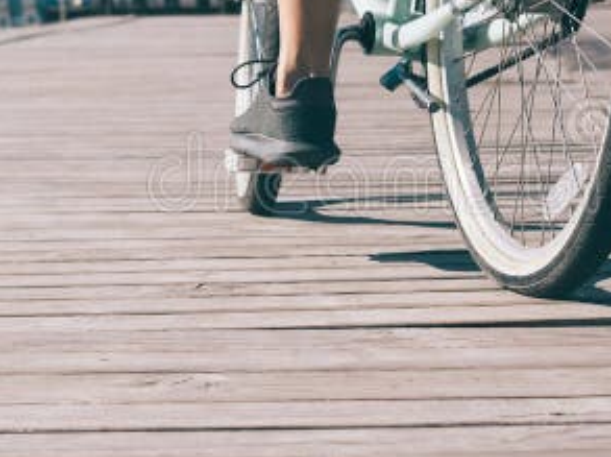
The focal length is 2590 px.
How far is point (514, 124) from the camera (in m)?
3.079
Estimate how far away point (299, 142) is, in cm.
297.0
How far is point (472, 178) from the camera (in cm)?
300.7
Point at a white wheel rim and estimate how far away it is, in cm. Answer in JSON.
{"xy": [445, 53], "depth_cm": 306.2}
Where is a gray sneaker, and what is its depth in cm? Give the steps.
Pixel: (290, 126)
Edges: (232, 140), (334, 115)
Span in pixels = sqrt((334 - 232)^2 + (140 - 115)^2) = 105 px
True span: about 12.1 cm
Depth = focal length * true span / span in pixels = 2590 * 12.1 / 105 = 298.5 cm
